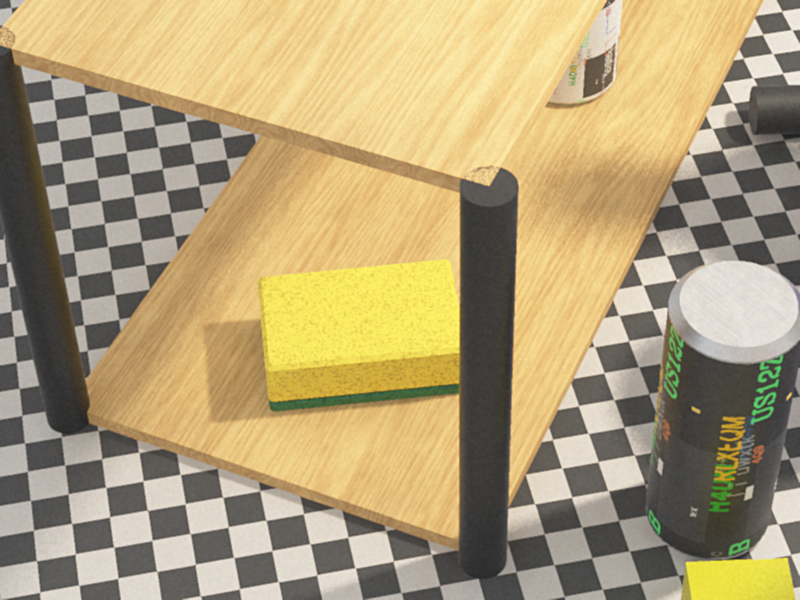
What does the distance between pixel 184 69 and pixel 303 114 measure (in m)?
0.05

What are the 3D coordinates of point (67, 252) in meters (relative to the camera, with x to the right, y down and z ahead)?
(-0.162, -0.023, 0.984)

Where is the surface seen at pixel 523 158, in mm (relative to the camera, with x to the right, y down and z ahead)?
(62, -71, 1013)

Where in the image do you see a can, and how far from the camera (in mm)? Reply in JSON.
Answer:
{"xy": [722, 407], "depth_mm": 775}

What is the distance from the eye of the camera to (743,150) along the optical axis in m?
1.02

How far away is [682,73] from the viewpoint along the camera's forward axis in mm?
1055

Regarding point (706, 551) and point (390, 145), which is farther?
point (706, 551)

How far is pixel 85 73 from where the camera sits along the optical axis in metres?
0.74

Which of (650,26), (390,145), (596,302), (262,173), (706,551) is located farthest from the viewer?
(650,26)

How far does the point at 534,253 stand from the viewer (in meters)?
0.97

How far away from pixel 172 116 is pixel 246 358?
0.599 ft

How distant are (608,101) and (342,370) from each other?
24.4 centimetres

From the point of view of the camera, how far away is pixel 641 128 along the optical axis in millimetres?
1026

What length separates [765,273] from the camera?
78.0 cm

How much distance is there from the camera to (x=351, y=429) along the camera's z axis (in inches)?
35.22

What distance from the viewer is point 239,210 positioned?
991 millimetres

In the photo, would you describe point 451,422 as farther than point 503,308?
Yes

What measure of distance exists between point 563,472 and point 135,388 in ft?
0.65
